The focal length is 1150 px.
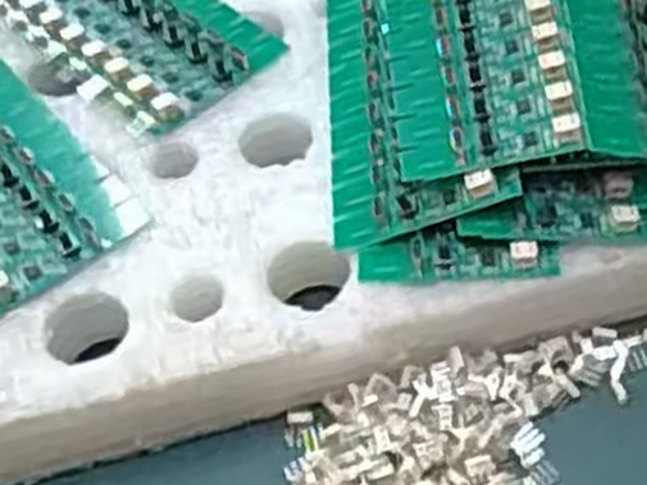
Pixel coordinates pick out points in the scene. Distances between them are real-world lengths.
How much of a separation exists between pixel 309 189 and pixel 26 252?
0.092m

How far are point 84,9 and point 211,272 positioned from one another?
0.481 feet

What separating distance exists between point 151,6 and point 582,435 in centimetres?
23.1

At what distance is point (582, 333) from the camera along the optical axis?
0.361m

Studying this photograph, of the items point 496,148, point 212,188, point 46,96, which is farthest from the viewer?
point 46,96

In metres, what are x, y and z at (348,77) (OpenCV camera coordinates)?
(0.009, -0.059, 0.410)

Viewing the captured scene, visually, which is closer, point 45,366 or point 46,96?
point 45,366

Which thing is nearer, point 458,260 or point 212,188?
point 458,260

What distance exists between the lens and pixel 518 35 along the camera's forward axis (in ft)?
1.231

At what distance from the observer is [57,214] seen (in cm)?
38.6

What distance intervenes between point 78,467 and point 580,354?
0.530 feet

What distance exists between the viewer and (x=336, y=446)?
1.132 feet

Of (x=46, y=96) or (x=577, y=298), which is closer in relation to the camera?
(x=577, y=298)

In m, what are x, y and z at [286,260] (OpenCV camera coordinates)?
(-0.012, 0.006, 0.369)

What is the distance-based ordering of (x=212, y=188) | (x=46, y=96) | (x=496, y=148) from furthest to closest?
(x=46, y=96) > (x=212, y=188) > (x=496, y=148)

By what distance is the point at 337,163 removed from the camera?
38.9cm

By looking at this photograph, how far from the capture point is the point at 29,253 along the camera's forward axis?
381 millimetres

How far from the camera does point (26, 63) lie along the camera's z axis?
0.451 metres

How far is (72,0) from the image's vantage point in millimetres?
464

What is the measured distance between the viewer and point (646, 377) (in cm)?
35.6

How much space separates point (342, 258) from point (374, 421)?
5.2cm

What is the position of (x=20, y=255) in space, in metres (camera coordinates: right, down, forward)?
(-0.096, 0.004, 0.381)

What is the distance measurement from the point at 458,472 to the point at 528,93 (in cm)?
12.0
